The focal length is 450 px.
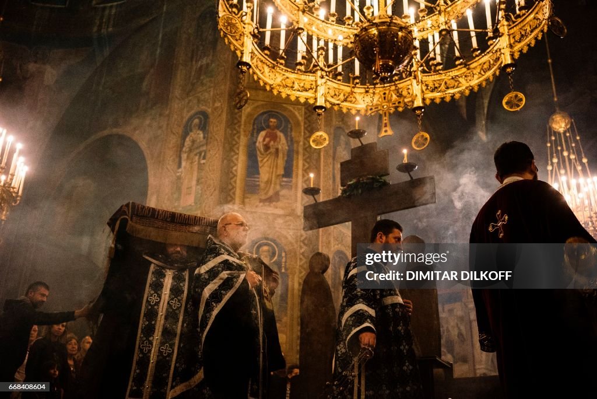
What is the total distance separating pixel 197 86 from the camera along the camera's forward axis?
1009 centimetres

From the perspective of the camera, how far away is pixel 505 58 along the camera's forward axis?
14.9 ft

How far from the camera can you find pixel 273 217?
350 inches

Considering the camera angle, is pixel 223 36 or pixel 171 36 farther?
pixel 171 36

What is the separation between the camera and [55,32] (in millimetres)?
9102

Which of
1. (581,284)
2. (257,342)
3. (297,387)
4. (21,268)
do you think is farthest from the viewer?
(21,268)

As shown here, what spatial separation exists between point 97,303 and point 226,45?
749cm

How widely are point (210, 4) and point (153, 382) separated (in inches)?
362

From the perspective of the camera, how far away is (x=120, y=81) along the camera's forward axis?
11.0m

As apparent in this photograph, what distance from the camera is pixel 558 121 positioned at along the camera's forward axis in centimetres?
926

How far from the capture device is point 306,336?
4.52m

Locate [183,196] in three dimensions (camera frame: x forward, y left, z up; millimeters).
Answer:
(9195, 2329, 65)

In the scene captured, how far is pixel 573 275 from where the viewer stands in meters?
2.30

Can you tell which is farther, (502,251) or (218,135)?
(218,135)

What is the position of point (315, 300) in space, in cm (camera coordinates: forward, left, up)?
(462, -17, -102)

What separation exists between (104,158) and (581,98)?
10.7m

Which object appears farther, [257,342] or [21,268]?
[21,268]

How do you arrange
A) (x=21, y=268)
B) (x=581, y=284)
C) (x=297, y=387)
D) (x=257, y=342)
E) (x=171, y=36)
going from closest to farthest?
(x=581, y=284) → (x=257, y=342) → (x=297, y=387) → (x=21, y=268) → (x=171, y=36)

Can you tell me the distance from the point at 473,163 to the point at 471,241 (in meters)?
8.82

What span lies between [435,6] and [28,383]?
240 inches

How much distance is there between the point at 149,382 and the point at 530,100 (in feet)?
32.7

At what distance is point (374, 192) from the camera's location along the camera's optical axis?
471 cm

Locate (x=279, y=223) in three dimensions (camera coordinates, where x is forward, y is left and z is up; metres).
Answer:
(8.88, 0.37, -0.47)
